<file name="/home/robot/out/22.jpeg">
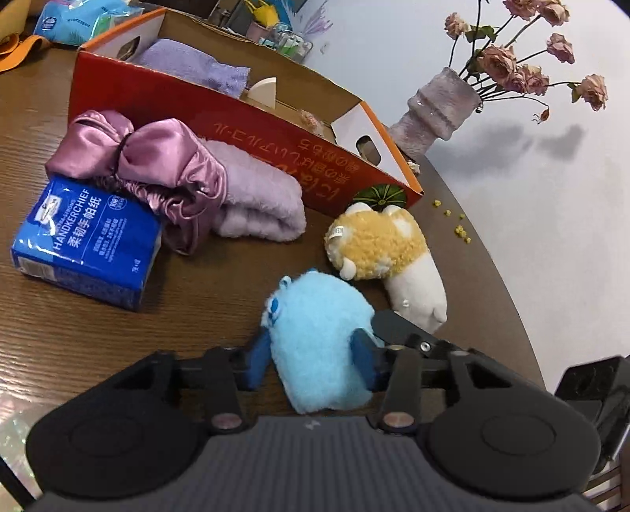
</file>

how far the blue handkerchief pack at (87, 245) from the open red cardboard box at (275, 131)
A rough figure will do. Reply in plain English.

A string stretched from the blue handkerchief pack at (87, 245) to the open red cardboard box at (275, 131) would measure 15 cm.

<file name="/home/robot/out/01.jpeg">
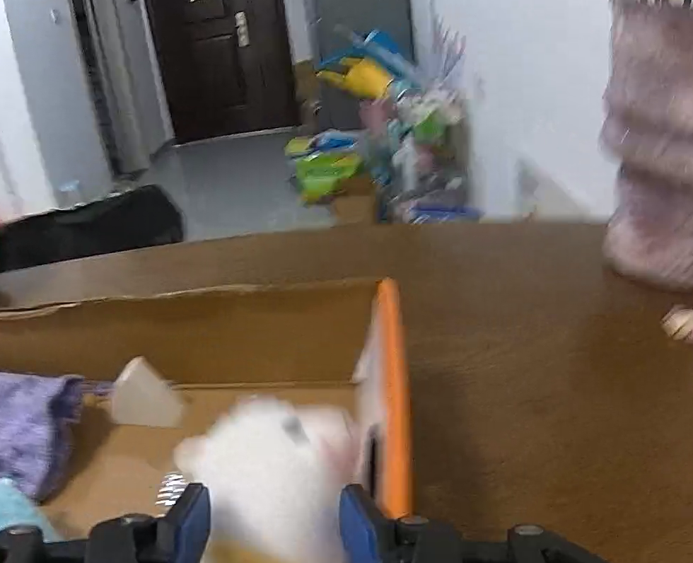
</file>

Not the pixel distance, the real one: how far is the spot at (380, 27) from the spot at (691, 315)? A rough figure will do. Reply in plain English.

Taking depth into account, the spot at (380, 27) and the spot at (691, 315) are 272 cm apart.

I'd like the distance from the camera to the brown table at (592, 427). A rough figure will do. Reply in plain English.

In this image, the depth of the brown table at (592, 427) is roughly 27 cm.

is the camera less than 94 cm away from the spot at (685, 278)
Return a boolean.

True

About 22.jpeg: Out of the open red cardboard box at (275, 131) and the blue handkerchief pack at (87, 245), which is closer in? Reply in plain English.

The open red cardboard box at (275, 131) and the blue handkerchief pack at (87, 245) differ in depth, and the closer of them is the blue handkerchief pack.

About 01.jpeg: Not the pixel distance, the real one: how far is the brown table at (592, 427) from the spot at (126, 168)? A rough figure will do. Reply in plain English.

The brown table at (592, 427) and the spot at (126, 168) are 388 cm apart.

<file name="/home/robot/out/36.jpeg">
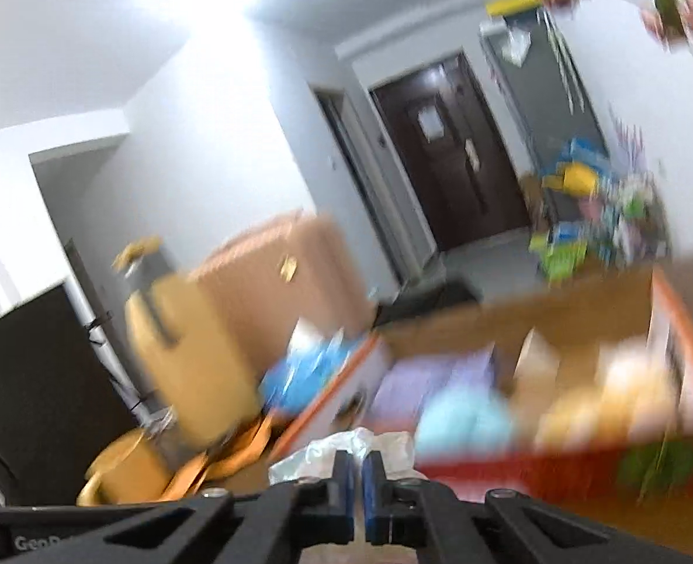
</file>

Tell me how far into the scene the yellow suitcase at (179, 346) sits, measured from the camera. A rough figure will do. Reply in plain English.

The z-distance from the camera to the yellow suitcase at (179, 346) is 57 cm.

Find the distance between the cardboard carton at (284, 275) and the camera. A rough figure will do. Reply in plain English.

The depth at the cardboard carton at (284, 275) is 65 cm.

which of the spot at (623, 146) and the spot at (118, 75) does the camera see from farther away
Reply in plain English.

Measured from the camera, the farther of the spot at (623, 146) and the spot at (118, 75) is the spot at (118, 75).

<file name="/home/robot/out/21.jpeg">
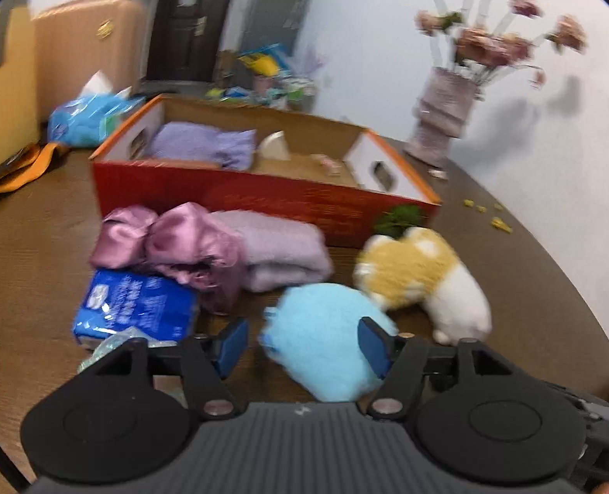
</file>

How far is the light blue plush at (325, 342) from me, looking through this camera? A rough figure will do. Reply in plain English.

In this image, the depth of the light blue plush at (325, 342) is roughly 16 cm.

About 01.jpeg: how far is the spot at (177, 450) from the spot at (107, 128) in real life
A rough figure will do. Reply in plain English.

distance from the spot at (107, 128) to the spot at (177, 450) is roughly 360 cm

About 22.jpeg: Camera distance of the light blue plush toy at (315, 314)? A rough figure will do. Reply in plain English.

The range from the camera to the light blue plush toy at (315, 314) is 15 cm.

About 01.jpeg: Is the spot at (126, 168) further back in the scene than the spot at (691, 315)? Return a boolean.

True

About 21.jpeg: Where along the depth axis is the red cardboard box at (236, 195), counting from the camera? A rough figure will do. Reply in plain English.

The camera is separated from the red cardboard box at (236, 195) by 23 cm.

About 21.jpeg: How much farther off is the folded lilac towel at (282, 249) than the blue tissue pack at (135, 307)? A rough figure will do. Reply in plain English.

Relative to the camera, the folded lilac towel at (282, 249) is deeper than the blue tissue pack at (135, 307) by 6 cm.

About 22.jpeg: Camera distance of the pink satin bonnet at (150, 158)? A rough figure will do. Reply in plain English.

From where the picture was taken, the pink satin bonnet at (150, 158) is about 12 cm away.

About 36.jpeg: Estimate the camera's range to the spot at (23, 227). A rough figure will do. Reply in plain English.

The spot at (23, 227) lies at roughly 235 cm from the camera.

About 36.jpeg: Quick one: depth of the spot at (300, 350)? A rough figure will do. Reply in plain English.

Looking through the camera, the spot at (300, 350) is about 58 cm away.

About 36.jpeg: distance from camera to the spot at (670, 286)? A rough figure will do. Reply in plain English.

The distance from the camera to the spot at (670, 286) comes out to 46 cm.

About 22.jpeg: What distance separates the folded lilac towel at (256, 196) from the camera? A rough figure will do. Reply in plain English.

The distance from the camera to the folded lilac towel at (256, 196) is 18 cm.

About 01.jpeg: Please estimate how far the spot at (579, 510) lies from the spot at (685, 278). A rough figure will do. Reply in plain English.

The straight-line distance between the spot at (579, 510) and the spot at (685, 278) is 28 cm.

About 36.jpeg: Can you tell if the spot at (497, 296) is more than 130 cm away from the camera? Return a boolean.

True

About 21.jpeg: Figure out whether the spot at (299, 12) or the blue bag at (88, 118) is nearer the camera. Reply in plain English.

Of the two, the blue bag at (88, 118) and the spot at (299, 12), the one nearest the camera is the blue bag at (88, 118).

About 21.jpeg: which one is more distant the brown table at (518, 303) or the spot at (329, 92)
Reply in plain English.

Of the brown table at (518, 303) and the spot at (329, 92), the one with the larger depth is the spot at (329, 92).

